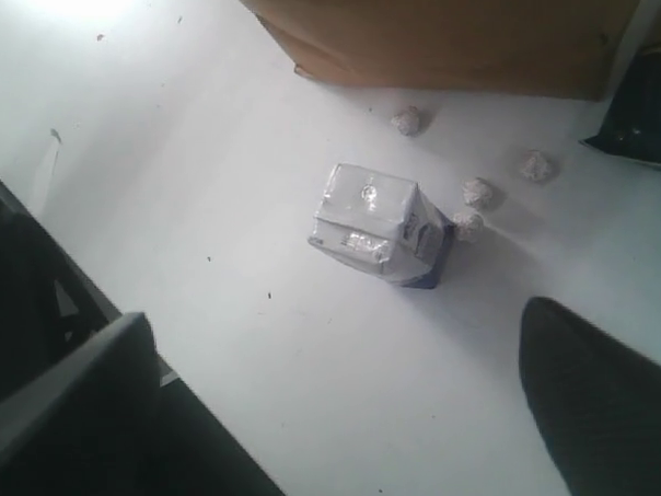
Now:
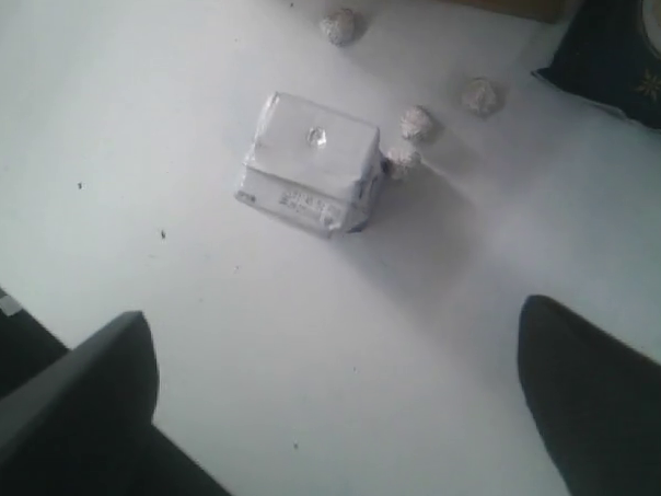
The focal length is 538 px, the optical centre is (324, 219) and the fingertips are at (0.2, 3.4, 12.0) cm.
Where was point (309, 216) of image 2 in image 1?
[363, 252]
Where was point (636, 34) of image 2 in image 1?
out of view
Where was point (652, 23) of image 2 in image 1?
out of view
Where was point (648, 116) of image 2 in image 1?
out of view
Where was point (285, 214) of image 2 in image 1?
[344, 252]
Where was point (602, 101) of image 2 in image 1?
[645, 159]
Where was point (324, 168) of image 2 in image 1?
[374, 215]
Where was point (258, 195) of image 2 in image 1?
[325, 239]
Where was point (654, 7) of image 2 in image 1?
out of view
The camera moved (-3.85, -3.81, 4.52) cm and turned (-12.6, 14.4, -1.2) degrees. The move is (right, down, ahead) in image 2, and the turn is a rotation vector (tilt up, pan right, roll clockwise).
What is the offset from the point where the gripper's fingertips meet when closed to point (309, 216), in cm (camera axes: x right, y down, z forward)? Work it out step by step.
Match in image 1: (363, 252)
Lens distortion: small
Corrected for the turn = (363, 252) rotated by (12.6, -14.4, 1.2) degrees = (226, 131)
Shift in y = 131 - 216 = -85 px
Pixels from centre = 131 - 219 = -88 px
Depth = (focal length × move down - pixels from centre × move ahead) / shift = (538 × (-3.81) - (-88) × 4.52) / (-85) = (-2049.78 - (-397.76)) / (-85) = -1652.02 / (-85) = 19.4 cm
Right of the camera = (x - centre x) × depth / focal length = (309 - 324) × 19.4 / 538 = -0.5 cm
Down from the camera = (y - centre y) × depth / focal length = (216 - 219) × 19.4 / 538 = -0.1 cm
From the fingertips = (right, down, depth) - fingertips = (-0.5, -0.1, 19.4) - (0.2, 3.4, 12.0) = (-0.7, -3.5, 7.4) cm
Between the fingers? no
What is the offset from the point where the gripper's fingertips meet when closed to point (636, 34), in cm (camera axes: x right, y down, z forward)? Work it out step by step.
Match in image 1: out of view, so can't triangulate
Depth by eye ≈ 26.1 cm
Right of the camera ≈ 14.9 cm
Down from the camera ≈ -8.9 cm
From the fingertips = (right, down, depth) - fingertips = (14.9, -8.9, 26.1) - (0.2, 3.4, 12.0) = (14.7, -12.3, 14.1) cm
Between the fingers? no
